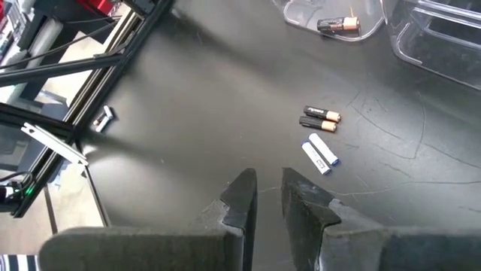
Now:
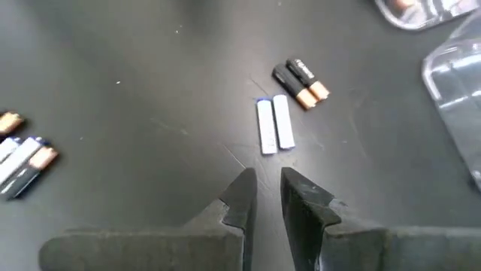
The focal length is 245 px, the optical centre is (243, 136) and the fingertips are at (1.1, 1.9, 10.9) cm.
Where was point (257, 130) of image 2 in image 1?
[311, 162]
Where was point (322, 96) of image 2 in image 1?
[336, 118]
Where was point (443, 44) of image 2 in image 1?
[391, 34]
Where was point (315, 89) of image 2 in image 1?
[330, 117]
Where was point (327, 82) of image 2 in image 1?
[334, 106]
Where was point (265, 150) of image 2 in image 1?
[322, 171]
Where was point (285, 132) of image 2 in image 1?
[327, 153]
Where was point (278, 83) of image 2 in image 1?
[307, 127]
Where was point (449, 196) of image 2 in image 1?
out of view
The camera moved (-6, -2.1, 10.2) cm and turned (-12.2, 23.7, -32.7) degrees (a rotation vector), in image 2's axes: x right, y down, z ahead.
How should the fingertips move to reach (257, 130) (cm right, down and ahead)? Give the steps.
In image 1: (311, 162)
Lens distortion: small
Without the rotation = (311, 162) rotated by (12.2, -23.7, 32.7) degrees = (203, 115)
Disparity in x = 203 - 257 = -54 px
Pixels from centre = 203 - 243 = -40 px
Depth = (focal length × move right - pixels from centre × move ahead) / disparity = (245 × (-6) - (-40) × 10.2) / (-54) = (-1470 - (-408)) / (-54) = -1062 / (-54) = 19.7 cm
Right of the camera = (x - centre x) × depth / focal length = (257 - 243) × 19.7 / 245 = 1.1 cm
Down from the camera = (y - centre y) × depth / focal length = (130 - 136) × 19.7 / 245 = -0.5 cm
From the fingertips = (right, down, depth) - fingertips = (1.1, -0.5, 19.7) - (1.1, 1.9, 10.9) = (0.0, -2.4, 8.8) cm
Would the fingertips close on that exact spot? no
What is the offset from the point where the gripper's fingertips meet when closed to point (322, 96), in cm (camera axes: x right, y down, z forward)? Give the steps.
In image 1: (336, 118)
Lens distortion: small
Without the rotation = (336, 118) rotated by (12.2, -23.7, 32.7) degrees = (246, 93)
Disparity in x = 246 - 322 = -76 px
Pixels from centre = 246 - 243 = 3 px
Depth = (focal length × move right - pixels from centre × move ahead) / disparity = (245 × (-6) - 3 × 10.2) / (-76) = (-1470 - 30.6) / (-76) = -1500.6 / (-76) = 19.7 cm
Right of the camera = (x - centre x) × depth / focal length = (322 - 243) × 19.7 / 245 = 6.4 cm
Down from the camera = (y - centre y) × depth / focal length = (96 - 136) × 19.7 / 245 = -3.2 cm
From the fingertips = (right, down, depth) - fingertips = (6.4, -3.2, 19.7) - (1.1, 1.9, 10.9) = (5.3, -5.1, 8.8) cm
Would the fingertips close on that exact spot? no
